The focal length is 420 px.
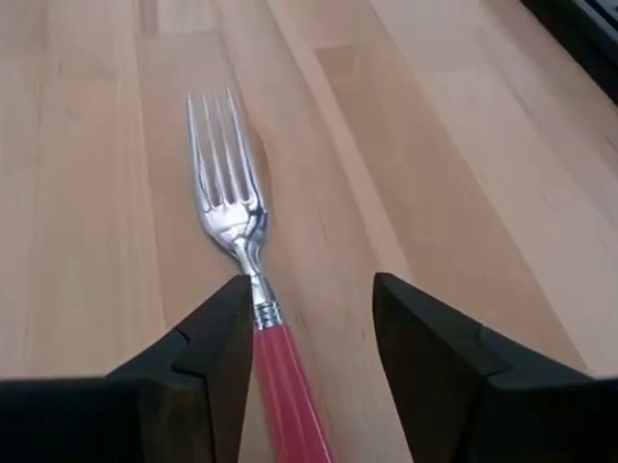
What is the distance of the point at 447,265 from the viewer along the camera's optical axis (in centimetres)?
17.2

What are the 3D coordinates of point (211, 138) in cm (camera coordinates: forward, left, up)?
(19.1, 4.6, 4.4)

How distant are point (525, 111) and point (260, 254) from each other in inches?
6.43

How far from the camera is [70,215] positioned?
0.161 metres

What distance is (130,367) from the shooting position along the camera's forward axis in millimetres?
61

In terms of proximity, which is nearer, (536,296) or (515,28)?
(536,296)

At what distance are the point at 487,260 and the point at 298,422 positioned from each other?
0.100m

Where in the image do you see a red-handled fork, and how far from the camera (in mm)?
(243,257), 156 mm

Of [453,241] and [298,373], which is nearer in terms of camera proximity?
[298,373]

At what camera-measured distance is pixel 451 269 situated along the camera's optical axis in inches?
6.73

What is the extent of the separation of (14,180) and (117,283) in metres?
0.071

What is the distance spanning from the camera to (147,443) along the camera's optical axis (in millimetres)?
40

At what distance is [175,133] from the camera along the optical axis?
0.192 metres

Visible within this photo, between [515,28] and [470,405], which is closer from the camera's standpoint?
[470,405]

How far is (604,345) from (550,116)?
4.82 inches

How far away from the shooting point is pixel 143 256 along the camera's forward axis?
0.156m

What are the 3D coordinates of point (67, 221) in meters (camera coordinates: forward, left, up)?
(0.160, 0.098, 0.004)

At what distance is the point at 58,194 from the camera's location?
166mm
